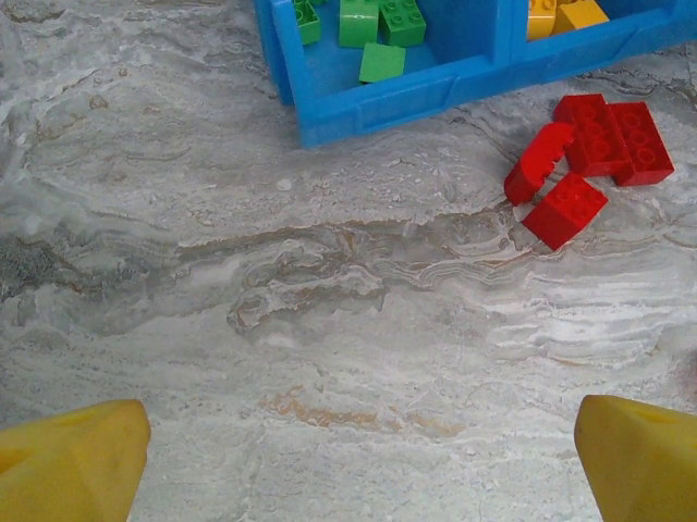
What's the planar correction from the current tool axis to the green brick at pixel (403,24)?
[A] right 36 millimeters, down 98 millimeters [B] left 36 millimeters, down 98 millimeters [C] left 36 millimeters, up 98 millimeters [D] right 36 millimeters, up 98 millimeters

[D] right 36 millimeters, up 98 millimeters

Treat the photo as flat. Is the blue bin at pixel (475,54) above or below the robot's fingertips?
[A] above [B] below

[A] above

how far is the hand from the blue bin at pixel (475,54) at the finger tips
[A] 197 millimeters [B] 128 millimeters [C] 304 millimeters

[C] 304 millimeters

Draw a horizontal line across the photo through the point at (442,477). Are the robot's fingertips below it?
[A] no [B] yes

[A] no

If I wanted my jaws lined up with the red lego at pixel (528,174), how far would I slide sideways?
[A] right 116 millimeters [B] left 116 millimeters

[A] right 116 millimeters

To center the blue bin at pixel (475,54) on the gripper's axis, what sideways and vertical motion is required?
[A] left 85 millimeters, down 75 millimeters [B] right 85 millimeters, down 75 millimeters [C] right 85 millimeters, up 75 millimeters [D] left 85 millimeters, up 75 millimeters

[C] right 85 millimeters, up 75 millimeters

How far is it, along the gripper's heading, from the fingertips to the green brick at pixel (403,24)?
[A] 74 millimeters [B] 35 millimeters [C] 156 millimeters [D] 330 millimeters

[D] 330 millimeters

